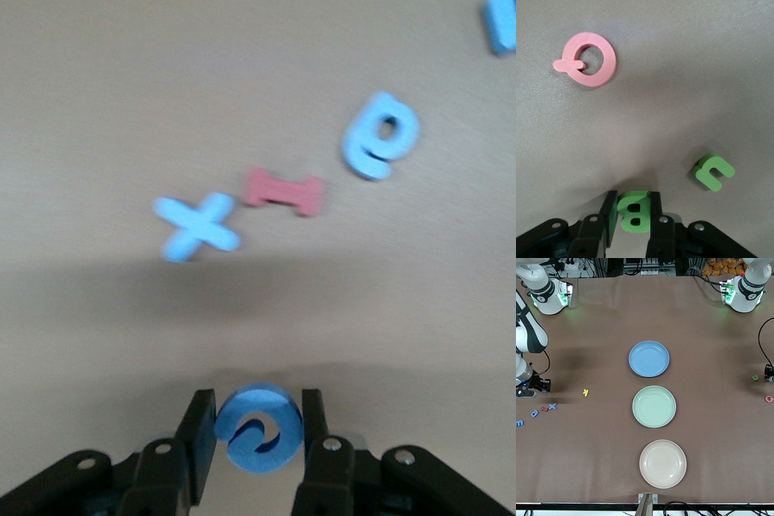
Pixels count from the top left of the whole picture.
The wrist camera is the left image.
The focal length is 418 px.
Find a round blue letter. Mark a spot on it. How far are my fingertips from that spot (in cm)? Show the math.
Where the fingertips would meet: pixel (258, 411), depth ≈ 16.4 cm
Round blue letter: pixel (258, 429), depth ≈ 14.8 cm
Forward = object depth - fingertip depth = 14.8 - 16.4 = -1.6 cm
Right of the fingertips ≈ 0.1 cm
Down from the fingertips ≈ 0.1 cm
Distance = √(forward² + right² + down²) = √((-1.6)² + 0.1² + 0.1²) = 1.6 cm
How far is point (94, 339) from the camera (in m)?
0.20
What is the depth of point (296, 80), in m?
0.18
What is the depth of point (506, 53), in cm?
17.5
